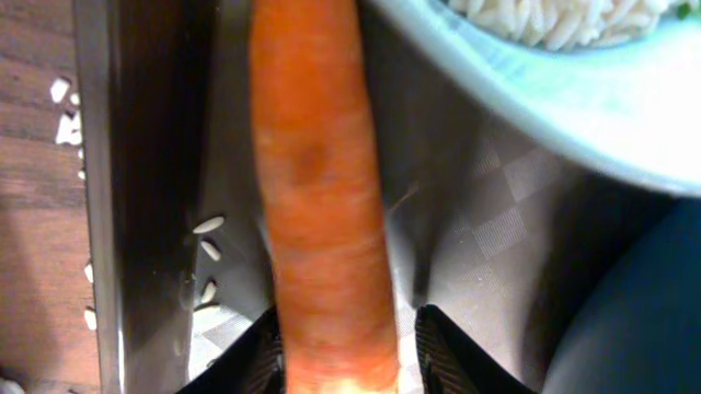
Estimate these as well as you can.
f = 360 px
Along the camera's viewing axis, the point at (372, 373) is 80 millimetres out.
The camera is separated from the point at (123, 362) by 82 millimetres.
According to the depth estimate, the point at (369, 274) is 75 millimetres from the camera.
